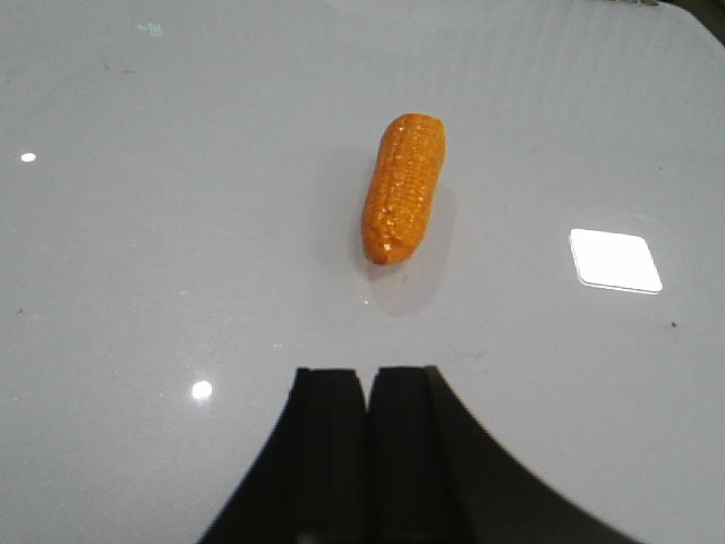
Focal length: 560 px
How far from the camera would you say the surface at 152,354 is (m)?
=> Estimated at 0.269 metres.
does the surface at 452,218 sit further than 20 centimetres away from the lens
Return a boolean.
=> true
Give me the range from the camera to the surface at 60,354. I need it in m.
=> Roughly 0.265 metres.
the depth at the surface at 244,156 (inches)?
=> Its depth is about 15.7 inches.
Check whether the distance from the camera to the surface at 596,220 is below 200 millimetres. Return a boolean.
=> false
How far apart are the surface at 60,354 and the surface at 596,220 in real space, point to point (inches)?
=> Around 12.9 inches, point to point.
